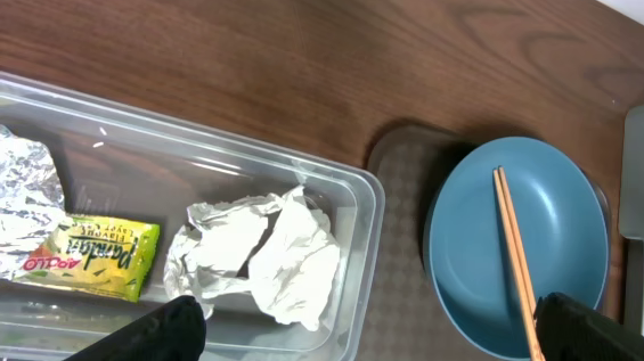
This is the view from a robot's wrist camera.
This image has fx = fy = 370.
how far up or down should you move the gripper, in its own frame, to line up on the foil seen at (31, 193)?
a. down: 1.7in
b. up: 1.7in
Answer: a
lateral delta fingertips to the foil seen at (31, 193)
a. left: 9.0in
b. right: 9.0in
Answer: a
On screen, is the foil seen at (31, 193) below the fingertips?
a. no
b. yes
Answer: a
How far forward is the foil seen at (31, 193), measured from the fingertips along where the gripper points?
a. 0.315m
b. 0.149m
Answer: b
